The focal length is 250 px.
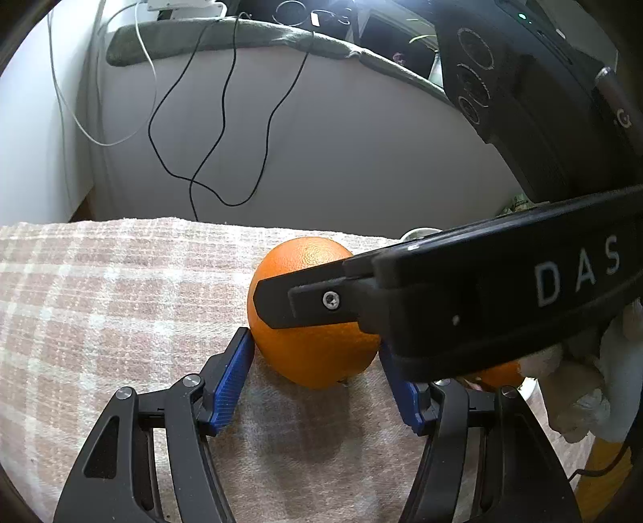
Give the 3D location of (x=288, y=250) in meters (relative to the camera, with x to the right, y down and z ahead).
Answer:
(-0.013, -0.008, 0.111)

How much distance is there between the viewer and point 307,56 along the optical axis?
0.289 metres

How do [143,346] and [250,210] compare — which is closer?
[143,346]

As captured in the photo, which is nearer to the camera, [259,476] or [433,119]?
[259,476]

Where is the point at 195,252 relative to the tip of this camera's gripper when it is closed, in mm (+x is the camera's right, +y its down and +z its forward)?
(-87, -45, 32)

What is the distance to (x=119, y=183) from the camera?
0.356m

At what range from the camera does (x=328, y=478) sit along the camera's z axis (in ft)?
0.302

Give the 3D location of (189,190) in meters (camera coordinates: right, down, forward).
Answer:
(-0.237, -0.144, 0.402)

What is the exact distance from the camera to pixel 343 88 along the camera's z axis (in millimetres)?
348

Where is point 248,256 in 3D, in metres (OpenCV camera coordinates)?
(-0.050, -0.008, 0.176)

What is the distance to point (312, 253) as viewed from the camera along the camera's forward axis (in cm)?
10.8

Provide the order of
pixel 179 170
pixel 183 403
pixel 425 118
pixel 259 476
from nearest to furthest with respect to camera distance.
1. pixel 183 403
2. pixel 259 476
3. pixel 179 170
4. pixel 425 118

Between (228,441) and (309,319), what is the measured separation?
82mm

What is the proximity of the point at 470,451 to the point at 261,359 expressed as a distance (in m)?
0.161

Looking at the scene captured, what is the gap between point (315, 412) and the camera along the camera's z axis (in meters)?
0.117

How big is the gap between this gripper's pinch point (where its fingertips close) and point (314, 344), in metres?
0.041

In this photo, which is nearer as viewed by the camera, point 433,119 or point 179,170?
point 179,170

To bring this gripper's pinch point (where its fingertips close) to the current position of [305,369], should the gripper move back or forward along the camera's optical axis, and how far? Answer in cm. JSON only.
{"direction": "back", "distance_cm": 3.6}

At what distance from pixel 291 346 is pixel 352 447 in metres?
0.074

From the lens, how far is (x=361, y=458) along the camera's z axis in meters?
0.103

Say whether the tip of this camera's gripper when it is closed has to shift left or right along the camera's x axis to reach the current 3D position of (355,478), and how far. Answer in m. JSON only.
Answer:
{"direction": "right", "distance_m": 0.020}

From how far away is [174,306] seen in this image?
0.131 meters

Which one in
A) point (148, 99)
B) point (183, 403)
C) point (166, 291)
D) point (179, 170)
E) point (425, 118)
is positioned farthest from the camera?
point (425, 118)

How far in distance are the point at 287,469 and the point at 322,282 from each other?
0.324 feet

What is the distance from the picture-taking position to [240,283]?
0.158 m

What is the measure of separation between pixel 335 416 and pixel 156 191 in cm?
48.8
